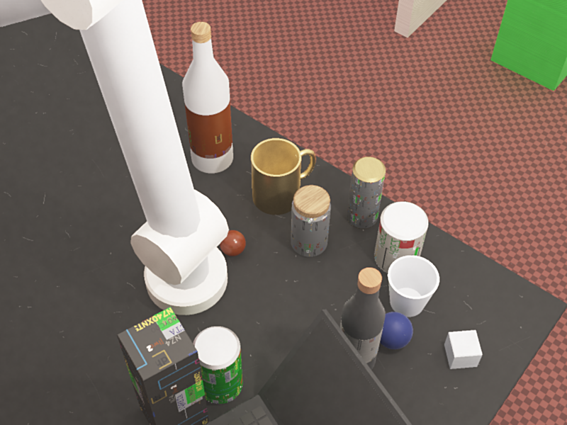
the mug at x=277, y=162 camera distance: 1.42 m
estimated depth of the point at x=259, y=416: 1.17 m
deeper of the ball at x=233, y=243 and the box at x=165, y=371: the ball
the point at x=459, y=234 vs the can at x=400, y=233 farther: the point at x=459, y=234
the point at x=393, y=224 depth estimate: 1.26 m
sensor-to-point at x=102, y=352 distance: 1.25 m
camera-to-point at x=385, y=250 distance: 1.29 m
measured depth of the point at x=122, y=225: 1.39 m
